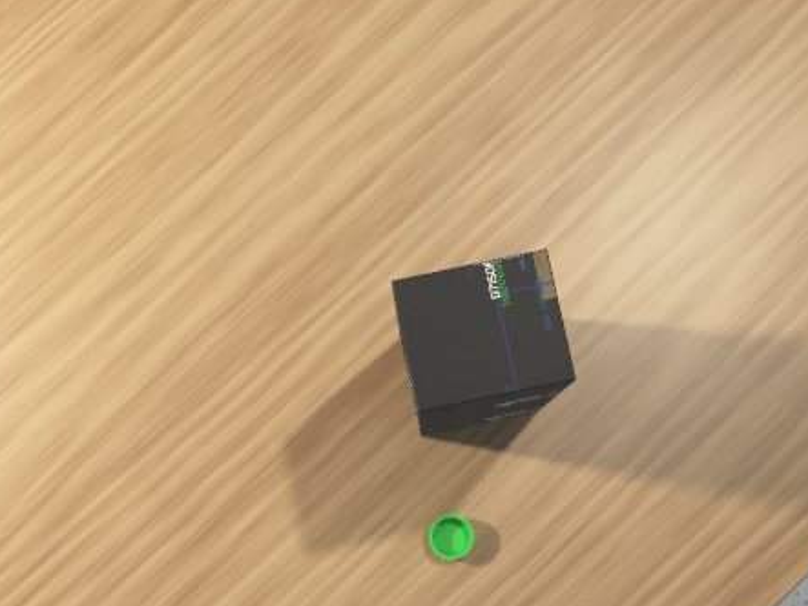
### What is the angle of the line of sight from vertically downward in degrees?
About 9°.

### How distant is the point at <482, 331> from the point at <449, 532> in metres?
About 0.256m.

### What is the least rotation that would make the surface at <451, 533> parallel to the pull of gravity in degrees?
About 90°.

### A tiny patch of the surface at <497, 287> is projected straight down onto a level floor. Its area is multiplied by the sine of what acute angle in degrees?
About 90°.

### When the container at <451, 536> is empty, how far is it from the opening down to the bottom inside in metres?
About 0.011m.

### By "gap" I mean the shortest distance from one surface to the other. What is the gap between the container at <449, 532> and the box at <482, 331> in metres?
About 0.059m.

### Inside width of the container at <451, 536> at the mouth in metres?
About 0.027m.

